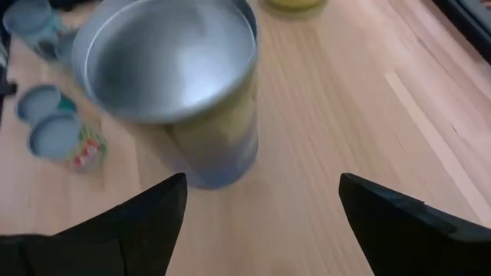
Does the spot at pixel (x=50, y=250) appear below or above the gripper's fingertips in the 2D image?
Below.

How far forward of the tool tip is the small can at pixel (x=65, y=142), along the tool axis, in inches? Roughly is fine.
Approximately 7 in.

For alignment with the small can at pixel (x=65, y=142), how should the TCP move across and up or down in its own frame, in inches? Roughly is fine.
Left 9 in; down 2 in.

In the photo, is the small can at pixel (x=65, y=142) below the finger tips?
No.

